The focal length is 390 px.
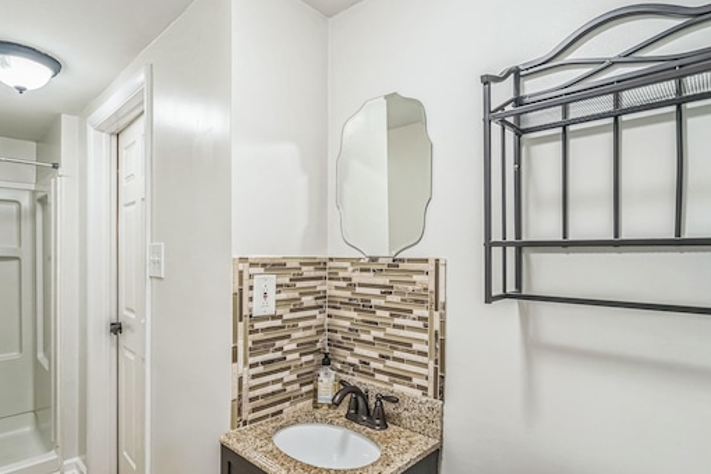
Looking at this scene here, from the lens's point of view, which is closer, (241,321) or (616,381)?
(616,381)

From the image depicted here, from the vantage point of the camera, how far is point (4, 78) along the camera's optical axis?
1762 millimetres

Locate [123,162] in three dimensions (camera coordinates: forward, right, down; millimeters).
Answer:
(2328, -1364, -436)

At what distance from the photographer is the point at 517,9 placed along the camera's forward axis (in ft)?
3.54

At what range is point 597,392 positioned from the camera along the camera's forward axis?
0.91m

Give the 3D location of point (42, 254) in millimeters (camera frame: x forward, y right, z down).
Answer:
(3108, -2468, 141)

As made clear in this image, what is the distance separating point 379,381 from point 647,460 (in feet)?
2.47

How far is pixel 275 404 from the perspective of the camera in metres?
1.33

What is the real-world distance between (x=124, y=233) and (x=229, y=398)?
5.02 ft

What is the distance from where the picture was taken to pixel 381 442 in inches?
45.7

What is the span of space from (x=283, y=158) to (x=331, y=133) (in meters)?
0.26

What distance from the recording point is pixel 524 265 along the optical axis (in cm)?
105

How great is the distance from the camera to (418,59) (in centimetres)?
130

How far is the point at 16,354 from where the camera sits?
3.09m

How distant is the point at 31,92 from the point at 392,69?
2115 mm

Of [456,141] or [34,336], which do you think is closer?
[456,141]

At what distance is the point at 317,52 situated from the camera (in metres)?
1.54

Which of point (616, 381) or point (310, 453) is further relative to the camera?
point (310, 453)

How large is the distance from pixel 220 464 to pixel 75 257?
199 cm

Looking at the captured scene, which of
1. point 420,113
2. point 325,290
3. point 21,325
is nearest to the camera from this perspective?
point 420,113

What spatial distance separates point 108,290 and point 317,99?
180 centimetres

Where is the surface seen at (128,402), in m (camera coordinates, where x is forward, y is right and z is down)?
(2.23, -1.30, 0.95)

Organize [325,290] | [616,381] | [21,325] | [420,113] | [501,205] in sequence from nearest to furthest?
[616,381], [501,205], [420,113], [325,290], [21,325]
